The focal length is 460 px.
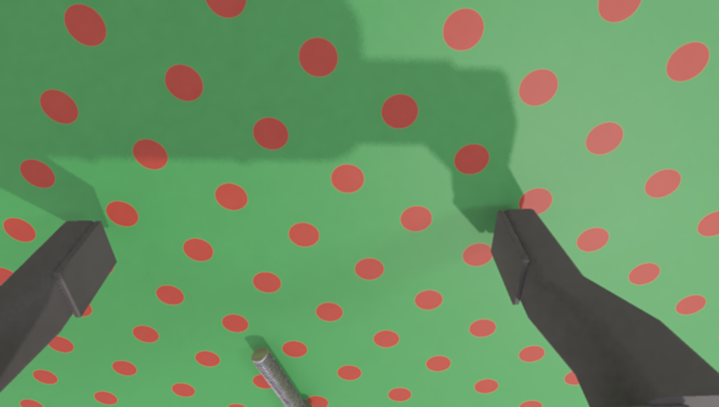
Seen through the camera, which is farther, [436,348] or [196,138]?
[436,348]

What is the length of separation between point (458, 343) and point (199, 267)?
8.3cm

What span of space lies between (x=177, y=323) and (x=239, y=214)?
0.050 meters

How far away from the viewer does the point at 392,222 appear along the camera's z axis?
12.1 centimetres

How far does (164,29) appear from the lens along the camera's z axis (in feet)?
0.310

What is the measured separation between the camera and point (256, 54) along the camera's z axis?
0.097 meters

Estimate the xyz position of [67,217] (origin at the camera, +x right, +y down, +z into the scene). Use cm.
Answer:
(-7.8, 0.4, 12.2)

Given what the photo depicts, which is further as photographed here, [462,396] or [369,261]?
[462,396]

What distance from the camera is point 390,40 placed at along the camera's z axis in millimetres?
95

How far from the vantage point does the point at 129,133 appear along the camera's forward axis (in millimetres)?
108

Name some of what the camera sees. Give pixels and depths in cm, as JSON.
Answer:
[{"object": "bolt", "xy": [277, 379], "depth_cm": 14.9}]

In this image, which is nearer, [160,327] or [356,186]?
[356,186]

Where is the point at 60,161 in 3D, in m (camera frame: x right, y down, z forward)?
(-0.073, -0.010, 0.112)

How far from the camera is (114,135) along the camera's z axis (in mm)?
108

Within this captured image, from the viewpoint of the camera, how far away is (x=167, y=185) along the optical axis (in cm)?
11.6

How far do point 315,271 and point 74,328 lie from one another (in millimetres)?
83

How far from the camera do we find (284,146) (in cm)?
10.9
